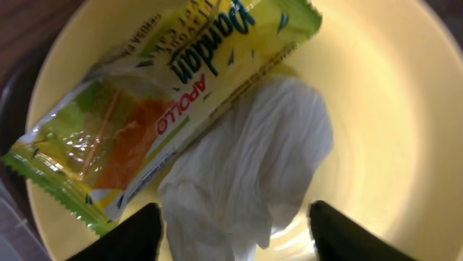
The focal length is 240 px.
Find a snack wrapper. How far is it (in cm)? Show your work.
Position in the image: (166, 82)
Edges: (121, 45), (202, 130)
Span in pixels = √((202 - 121)² + (130 - 45)²) = 117 px
True span ≈ 4.6 cm
Depth = focal length × true span / span in pixels = 240 × 4.6 / 117 = 9.4 cm
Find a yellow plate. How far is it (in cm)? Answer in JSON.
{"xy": [380, 61], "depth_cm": 9.8}
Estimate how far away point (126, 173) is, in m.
0.101
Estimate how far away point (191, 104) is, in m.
0.095
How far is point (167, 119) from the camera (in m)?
0.098
